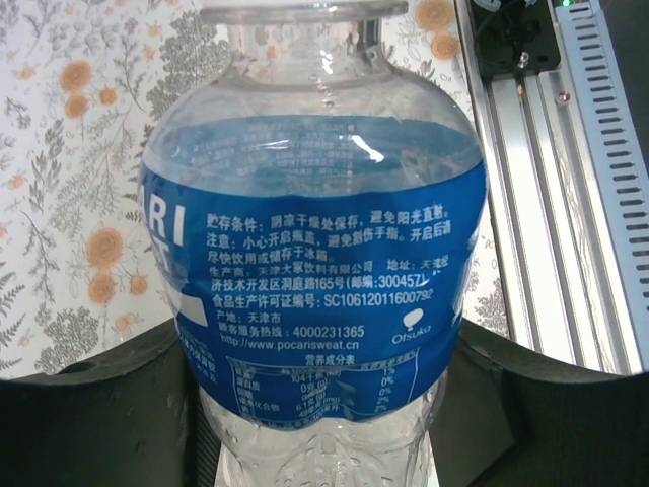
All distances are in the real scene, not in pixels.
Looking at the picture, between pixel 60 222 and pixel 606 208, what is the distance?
0.522 metres

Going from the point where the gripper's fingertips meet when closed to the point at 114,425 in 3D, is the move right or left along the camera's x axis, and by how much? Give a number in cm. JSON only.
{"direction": "left", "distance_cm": 3.5}

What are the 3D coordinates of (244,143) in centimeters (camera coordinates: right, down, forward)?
(-1.2, -1.6, 6.1)

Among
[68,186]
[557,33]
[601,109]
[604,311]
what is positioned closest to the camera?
[604,311]

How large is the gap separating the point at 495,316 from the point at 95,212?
1.302 ft

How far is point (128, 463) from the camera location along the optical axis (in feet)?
0.233

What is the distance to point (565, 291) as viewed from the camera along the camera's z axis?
32.5 centimetres

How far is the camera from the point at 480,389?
76mm

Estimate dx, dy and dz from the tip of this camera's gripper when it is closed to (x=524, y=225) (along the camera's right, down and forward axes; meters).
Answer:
(0.175, -0.035, 0.192)

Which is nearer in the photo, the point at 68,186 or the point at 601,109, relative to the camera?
the point at 601,109

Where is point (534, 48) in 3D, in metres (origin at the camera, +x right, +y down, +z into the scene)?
(0.200, -0.183, 0.368)

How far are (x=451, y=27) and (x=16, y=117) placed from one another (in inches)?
19.35

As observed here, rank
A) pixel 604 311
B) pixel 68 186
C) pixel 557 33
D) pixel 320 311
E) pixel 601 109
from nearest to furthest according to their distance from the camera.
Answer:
pixel 320 311 < pixel 604 311 < pixel 601 109 < pixel 557 33 < pixel 68 186

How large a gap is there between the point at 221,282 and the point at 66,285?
41.5 cm

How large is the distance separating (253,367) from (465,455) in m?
0.054

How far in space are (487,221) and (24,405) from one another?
0.352 meters

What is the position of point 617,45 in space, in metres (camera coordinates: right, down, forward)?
(0.276, -0.185, 0.367)

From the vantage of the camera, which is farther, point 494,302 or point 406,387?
point 494,302

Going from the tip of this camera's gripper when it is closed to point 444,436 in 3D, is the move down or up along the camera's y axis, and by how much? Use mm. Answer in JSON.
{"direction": "down", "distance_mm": 31}

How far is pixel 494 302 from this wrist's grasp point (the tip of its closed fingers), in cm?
23.3

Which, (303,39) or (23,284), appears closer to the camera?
(303,39)

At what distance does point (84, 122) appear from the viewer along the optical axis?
1.434 feet

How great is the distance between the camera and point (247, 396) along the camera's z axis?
0.068 metres

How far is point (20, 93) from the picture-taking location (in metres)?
0.461

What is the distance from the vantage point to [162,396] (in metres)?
0.082

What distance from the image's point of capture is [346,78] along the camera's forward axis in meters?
0.071

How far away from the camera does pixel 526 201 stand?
0.346m
